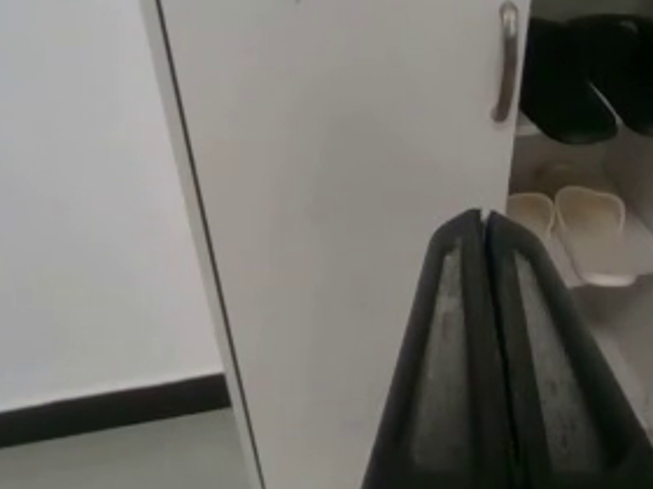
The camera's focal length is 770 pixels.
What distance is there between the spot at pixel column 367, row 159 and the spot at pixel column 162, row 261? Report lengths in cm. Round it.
About 43 centimetres.
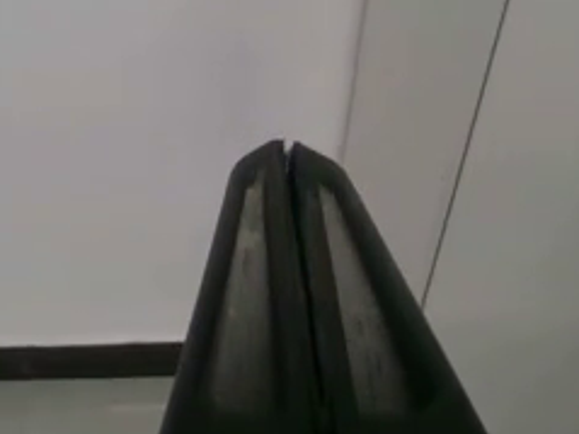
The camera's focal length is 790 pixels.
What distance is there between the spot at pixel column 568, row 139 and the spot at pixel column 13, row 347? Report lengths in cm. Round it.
About 74 centimetres.
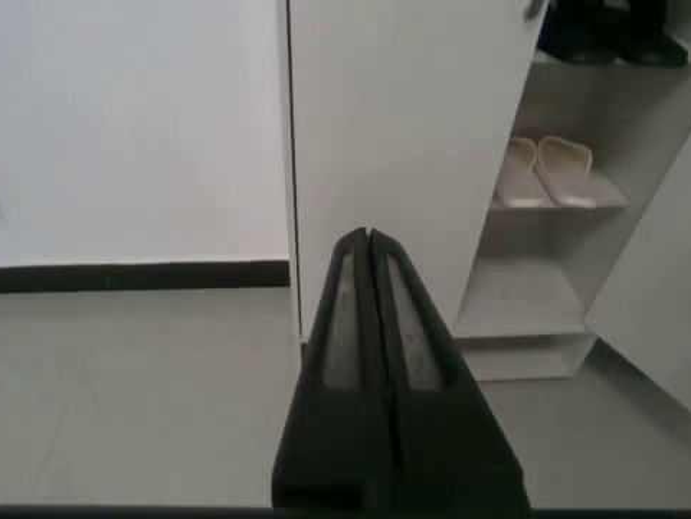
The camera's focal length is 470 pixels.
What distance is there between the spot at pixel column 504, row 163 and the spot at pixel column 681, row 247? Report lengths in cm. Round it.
About 24 centimetres.
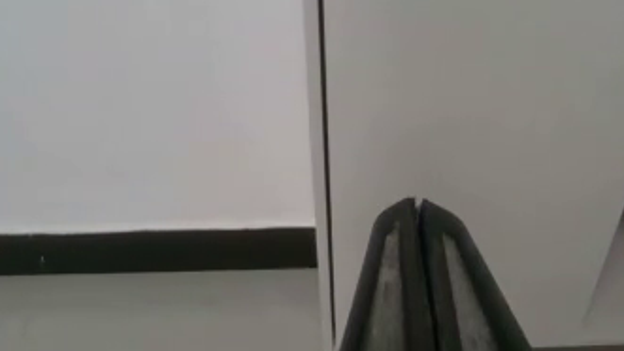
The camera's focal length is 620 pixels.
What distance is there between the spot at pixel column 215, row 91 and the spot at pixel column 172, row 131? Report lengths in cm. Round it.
About 7 centimetres.
